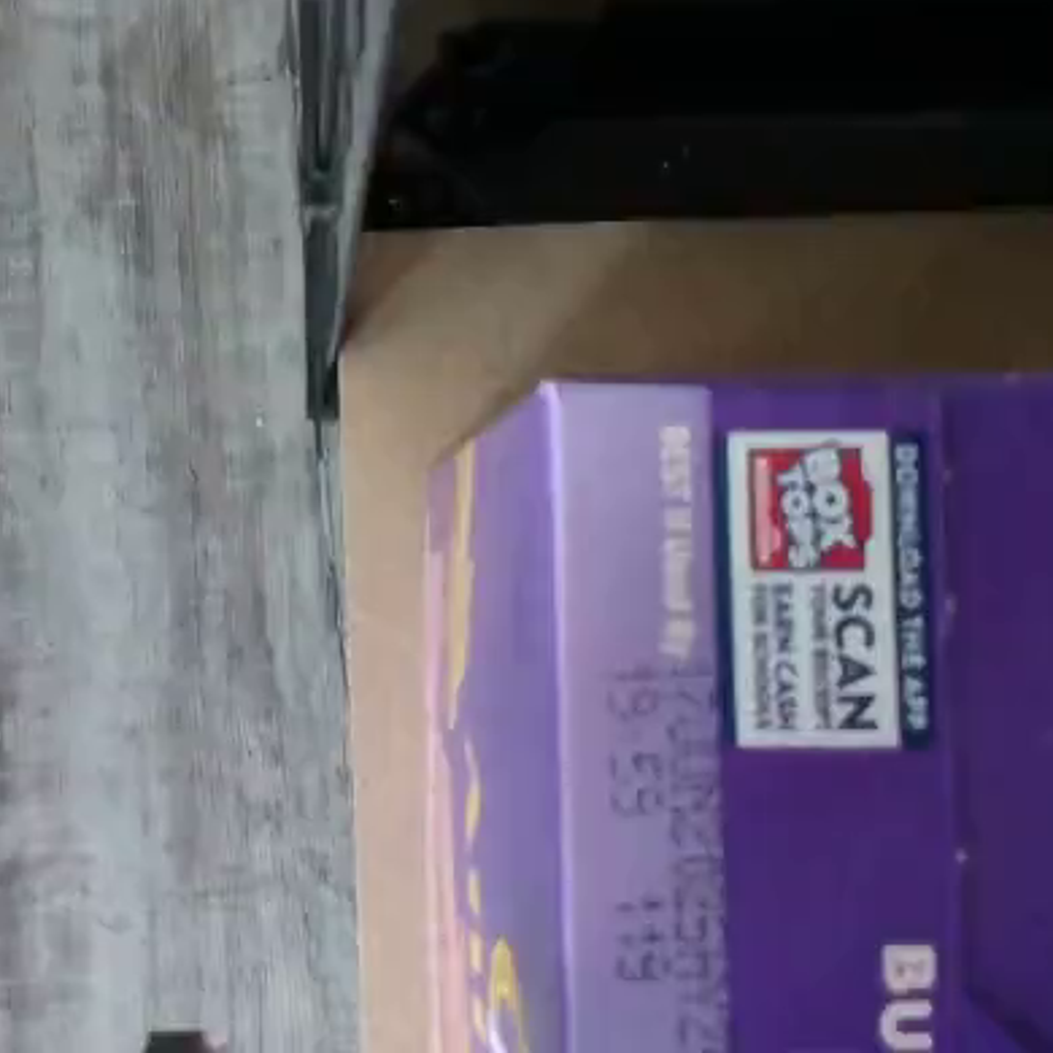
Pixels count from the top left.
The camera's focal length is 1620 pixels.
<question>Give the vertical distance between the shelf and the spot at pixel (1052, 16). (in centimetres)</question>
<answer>6.0</answer>
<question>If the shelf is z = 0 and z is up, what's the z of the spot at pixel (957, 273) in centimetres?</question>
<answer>0.0</answer>
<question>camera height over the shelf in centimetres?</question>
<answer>33.1</answer>
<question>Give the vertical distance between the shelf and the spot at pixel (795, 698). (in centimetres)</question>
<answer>20.3</answer>
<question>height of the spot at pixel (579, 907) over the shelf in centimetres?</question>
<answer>20.2</answer>
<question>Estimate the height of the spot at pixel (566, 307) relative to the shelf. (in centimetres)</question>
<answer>0.0</answer>
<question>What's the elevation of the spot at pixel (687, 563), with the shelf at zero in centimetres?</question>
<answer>20.2</answer>
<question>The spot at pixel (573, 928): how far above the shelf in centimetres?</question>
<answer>20.1</answer>
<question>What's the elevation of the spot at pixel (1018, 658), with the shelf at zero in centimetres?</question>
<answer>20.3</answer>
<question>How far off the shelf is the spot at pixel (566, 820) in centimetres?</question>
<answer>20.1</answer>
